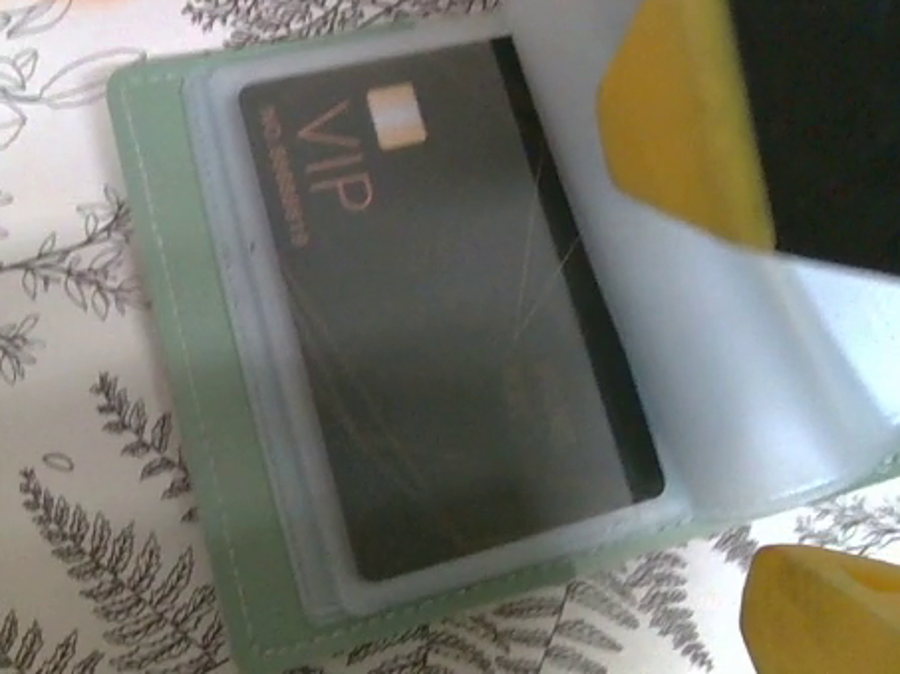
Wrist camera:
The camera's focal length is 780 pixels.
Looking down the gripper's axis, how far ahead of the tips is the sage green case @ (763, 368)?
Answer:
Approximately 1.7 in.
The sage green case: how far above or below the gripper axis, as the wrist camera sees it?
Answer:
Roughly 0.2 in up.
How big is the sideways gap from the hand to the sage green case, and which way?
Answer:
Probably 2.7 in to the right.
